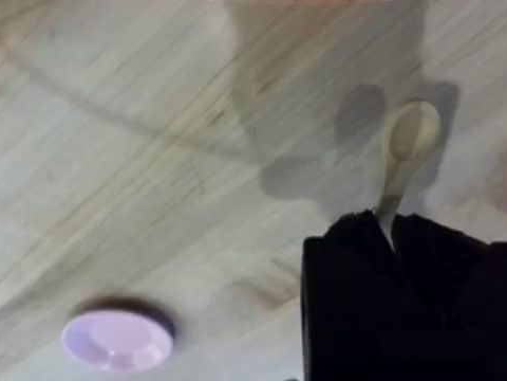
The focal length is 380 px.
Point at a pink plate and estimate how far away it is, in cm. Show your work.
Position in the image: (115, 340)
Endpoints: (62, 341), (172, 341)
Apparent span = 172 − 62 = 110 px
True span ≈ 7.9 cm
Distance = focal length × true span / apparent span = 380 × 7.9 / 110 = 27.3 cm
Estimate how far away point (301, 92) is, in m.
0.196
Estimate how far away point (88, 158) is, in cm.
20.9
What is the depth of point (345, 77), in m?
0.194
